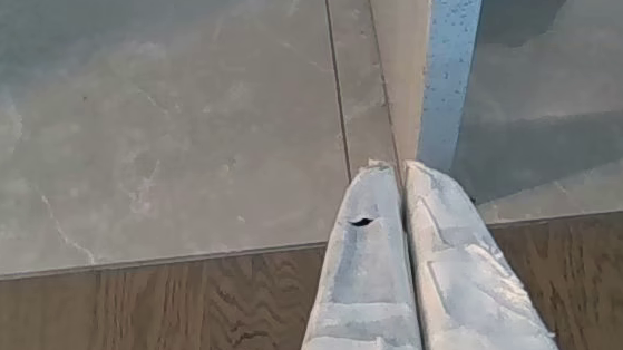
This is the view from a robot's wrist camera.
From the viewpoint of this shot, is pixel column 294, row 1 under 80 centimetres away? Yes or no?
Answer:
no
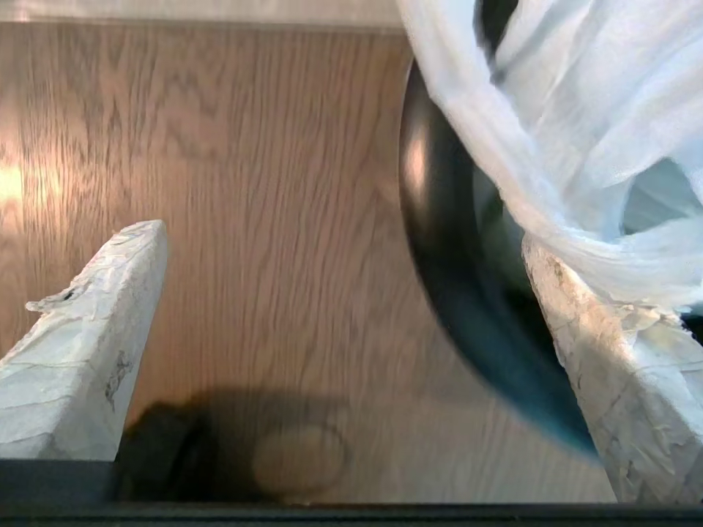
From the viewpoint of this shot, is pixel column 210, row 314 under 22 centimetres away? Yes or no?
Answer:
no
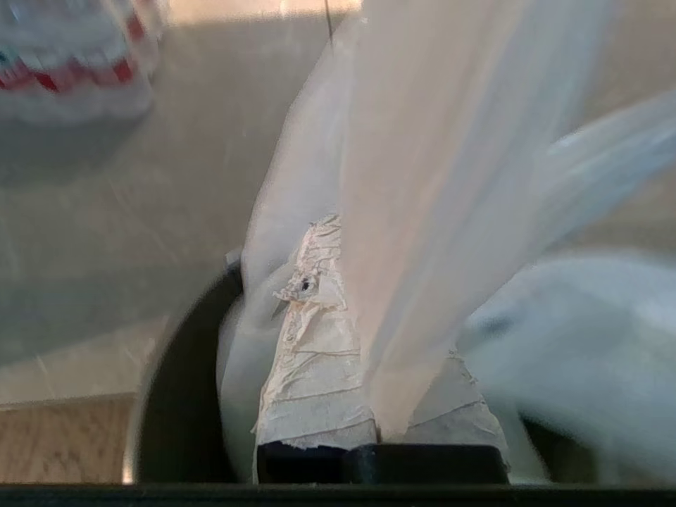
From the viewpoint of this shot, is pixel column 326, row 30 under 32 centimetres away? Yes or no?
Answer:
no
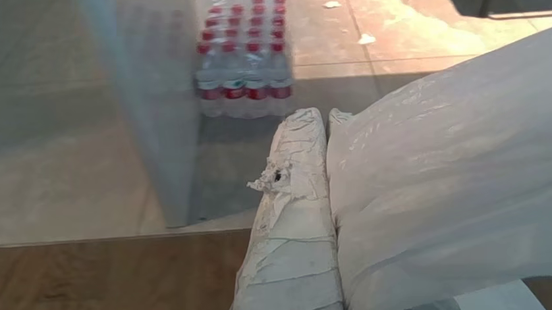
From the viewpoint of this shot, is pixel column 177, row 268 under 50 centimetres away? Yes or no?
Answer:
no
